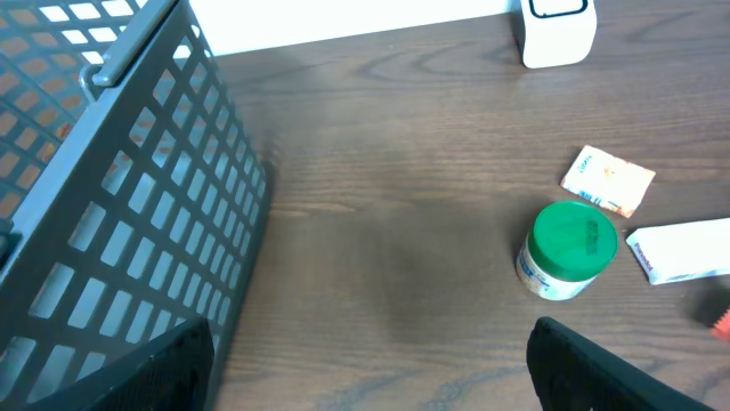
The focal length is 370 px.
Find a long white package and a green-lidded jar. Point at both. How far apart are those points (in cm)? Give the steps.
Long white package: at (680, 250), depth ≈ 34.6 cm
Green-lidded jar: at (568, 250), depth ≈ 30.4 cm
Difference in the image plane ≈ 12.9 cm
Depth difference = 34.6 − 30.4 = 4.2 cm
Total distance = √(difference in the image plane² + depth difference²) = √(12.9² + 4.2²) = 13.6 cm
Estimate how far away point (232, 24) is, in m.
0.620
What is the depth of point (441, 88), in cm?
53.0
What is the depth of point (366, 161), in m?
0.487
